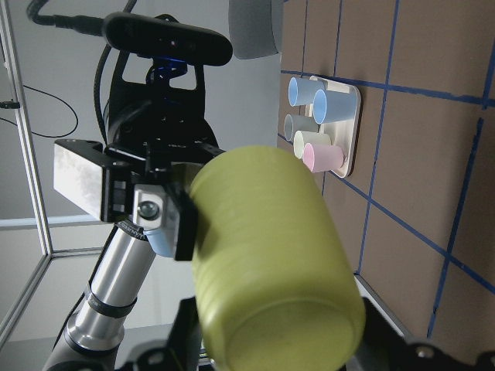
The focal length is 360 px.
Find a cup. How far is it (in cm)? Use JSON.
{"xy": [303, 89], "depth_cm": 95.4}
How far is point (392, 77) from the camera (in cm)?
68.4
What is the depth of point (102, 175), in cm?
16.0
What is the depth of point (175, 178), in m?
0.20
